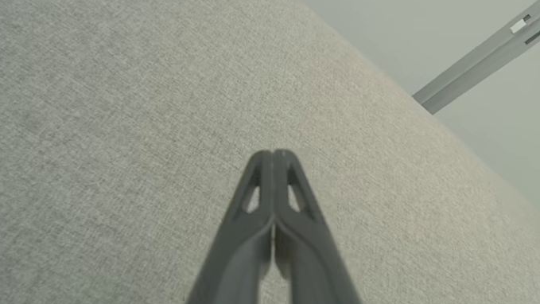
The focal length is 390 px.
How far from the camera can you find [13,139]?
0.495 ft

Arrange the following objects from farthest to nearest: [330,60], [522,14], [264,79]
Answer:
[522,14] → [330,60] → [264,79]

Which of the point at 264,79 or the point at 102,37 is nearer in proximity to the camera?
the point at 102,37

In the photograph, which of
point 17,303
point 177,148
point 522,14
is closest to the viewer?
point 17,303

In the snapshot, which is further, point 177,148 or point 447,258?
point 447,258

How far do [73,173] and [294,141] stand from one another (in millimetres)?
135

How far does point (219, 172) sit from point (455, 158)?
1.008ft

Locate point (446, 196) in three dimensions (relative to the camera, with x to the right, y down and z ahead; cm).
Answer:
(15.4, 3.8, 34.2)

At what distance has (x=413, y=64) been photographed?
768 mm

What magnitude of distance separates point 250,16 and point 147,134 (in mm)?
167

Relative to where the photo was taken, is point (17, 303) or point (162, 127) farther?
point (162, 127)

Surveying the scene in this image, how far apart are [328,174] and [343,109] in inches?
3.17

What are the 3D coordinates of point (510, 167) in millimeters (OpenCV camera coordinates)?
(542, 35, 881)

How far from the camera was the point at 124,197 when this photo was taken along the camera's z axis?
0.166 metres

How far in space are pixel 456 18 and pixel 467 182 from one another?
16.80 inches

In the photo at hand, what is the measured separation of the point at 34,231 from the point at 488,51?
2.614 ft

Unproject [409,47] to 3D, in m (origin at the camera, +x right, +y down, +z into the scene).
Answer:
(0.270, -0.202, 0.749)

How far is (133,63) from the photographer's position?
0.206 m

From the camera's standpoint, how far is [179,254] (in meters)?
0.168

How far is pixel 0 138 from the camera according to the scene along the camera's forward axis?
0.485 ft

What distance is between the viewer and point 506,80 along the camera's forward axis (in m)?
0.758

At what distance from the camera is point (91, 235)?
15.1 centimetres

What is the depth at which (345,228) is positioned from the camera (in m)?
0.235
